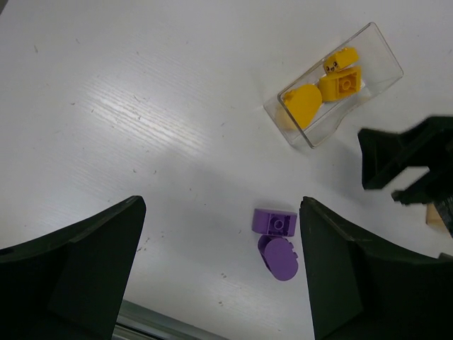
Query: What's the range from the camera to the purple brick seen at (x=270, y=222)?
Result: About 38.3 centimetres
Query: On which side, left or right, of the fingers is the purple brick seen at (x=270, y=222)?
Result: Right
